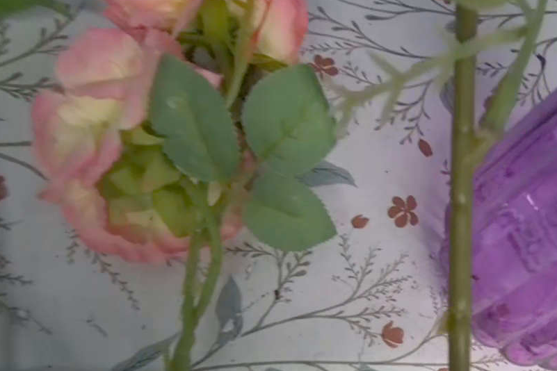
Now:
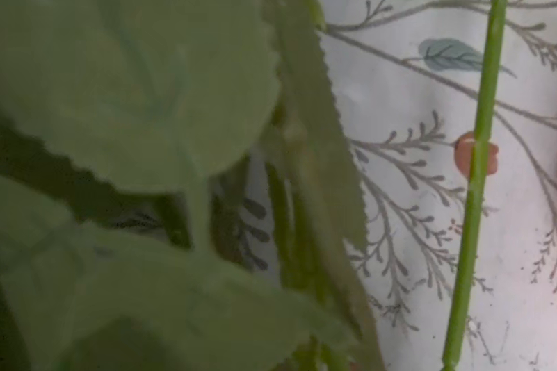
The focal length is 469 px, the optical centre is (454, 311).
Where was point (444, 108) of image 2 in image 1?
out of view
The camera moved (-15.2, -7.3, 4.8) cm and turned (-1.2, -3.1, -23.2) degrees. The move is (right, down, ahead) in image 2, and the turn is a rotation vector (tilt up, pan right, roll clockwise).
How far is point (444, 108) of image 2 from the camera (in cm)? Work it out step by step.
In image 1: out of view, so can't triangulate
Depth: about 14.6 cm
